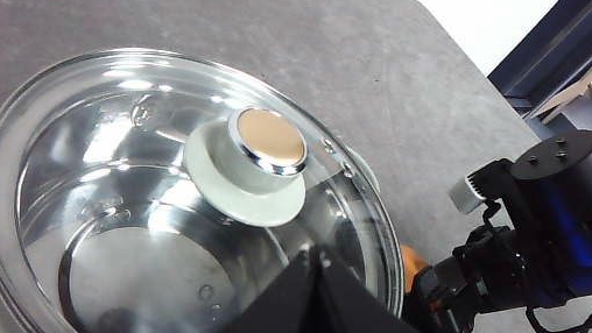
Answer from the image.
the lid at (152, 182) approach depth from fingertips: 9 inches
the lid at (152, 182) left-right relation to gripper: Left
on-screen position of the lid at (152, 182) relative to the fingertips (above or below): Above
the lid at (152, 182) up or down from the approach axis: Down
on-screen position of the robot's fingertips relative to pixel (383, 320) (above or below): Above
